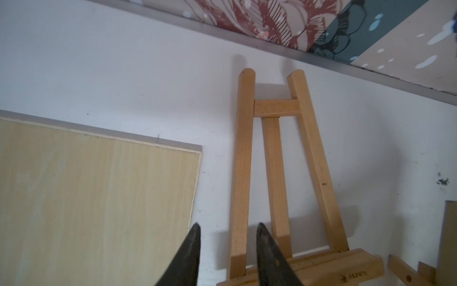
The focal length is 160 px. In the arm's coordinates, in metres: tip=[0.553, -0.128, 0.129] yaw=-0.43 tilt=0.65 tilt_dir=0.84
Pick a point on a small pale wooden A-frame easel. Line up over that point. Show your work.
Small pale wooden A-frame easel: at (274, 173)
Spot straight below the gripper: (208, 196)
Offset right in the picture ≈ 0.085 m
Offset up in the picture ≈ 0.027 m
Picture right, in the arm's axes = (cos(yaw), sin(yaw)) = (cos(-0.43), sin(-0.43)) = (0.909, -0.417)
Picture up, in the arm's axes = (-sin(yaw), cos(yaw)) = (0.417, 0.909)
Move = offset right · picture right + offset up · picture up = 0.085 · (0.909, -0.417) + 0.027 · (0.417, 0.909) = (0.089, -0.011) m
Target = tip + move = (0.553, -0.128) + (0.089, -0.011) = (0.642, -0.139) m
Length of the move = √(0.089² + (-0.011)²) = 0.090 m
Lined up already (within 0.02 m)? 0.090 ≥ 0.02, so no
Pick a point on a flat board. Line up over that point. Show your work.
Flat board: at (99, 198)
Spot straight below the gripper: (208, 196)
Offset right in the picture ≈ -0.120 m
Offset up in the picture ≈ 0.003 m
Picture right, in the arm's axes = (cos(yaw), sin(yaw)) = (cos(-0.43), sin(-0.43)) = (0.909, -0.417)
Picture up, in the arm's axes = (-sin(yaw), cos(yaw)) = (0.417, 0.909)
Move = offset right · picture right + offset up · picture up = -0.120 · (0.909, -0.417) + 0.003 · (0.417, 0.909) = (-0.108, 0.053) m
Target = tip + move = (0.553, -0.128) + (-0.108, 0.053) = (0.445, -0.075) m
Length of the move = √((-0.108)² + 0.053²) = 0.120 m
Lined up already (within 0.02 m)? 0.120 ≥ 0.02, so no
